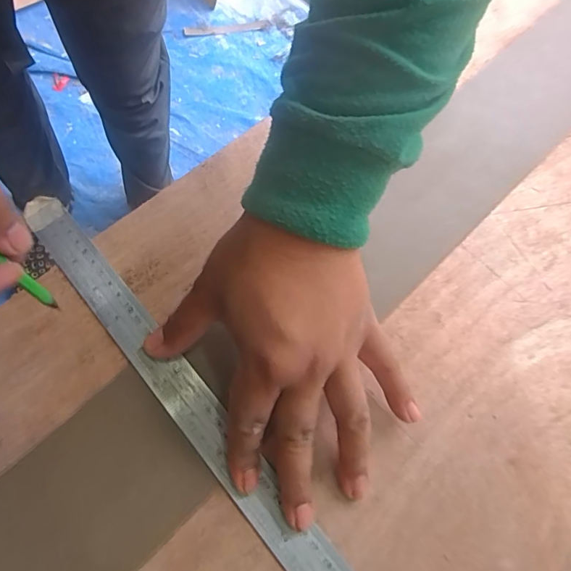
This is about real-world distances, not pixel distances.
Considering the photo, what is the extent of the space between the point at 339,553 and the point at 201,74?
1119 mm

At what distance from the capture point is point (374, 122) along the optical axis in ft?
0.69

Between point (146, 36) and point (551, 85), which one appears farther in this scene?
point (146, 36)

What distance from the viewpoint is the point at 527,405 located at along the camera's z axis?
34.5 centimetres

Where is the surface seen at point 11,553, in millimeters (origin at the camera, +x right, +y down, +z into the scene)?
(-148, 141, 251)

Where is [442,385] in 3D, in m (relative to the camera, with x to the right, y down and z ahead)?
(0.092, 0.057, 0.335)

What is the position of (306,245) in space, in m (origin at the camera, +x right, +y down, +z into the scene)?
(0.008, -0.022, 0.238)

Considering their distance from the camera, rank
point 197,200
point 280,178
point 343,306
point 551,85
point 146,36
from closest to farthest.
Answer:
point 280,178 → point 343,306 → point 197,200 → point 551,85 → point 146,36

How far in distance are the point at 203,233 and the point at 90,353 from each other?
4.40 inches

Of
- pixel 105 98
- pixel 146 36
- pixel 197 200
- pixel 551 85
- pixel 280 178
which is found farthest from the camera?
pixel 105 98

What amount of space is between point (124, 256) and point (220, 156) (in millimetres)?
110

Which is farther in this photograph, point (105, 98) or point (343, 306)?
point (105, 98)

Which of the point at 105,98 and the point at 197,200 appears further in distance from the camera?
the point at 105,98

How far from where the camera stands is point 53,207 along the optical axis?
304 millimetres

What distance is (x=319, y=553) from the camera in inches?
11.51

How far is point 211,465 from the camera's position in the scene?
0.29 metres

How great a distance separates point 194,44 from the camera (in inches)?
45.13

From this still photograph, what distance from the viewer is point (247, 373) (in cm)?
24.9

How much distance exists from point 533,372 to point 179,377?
0.23 meters

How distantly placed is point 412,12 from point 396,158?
0.06m

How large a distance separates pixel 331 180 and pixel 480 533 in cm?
22.1

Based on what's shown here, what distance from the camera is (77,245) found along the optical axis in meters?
0.30

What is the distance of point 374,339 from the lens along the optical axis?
0.28 metres
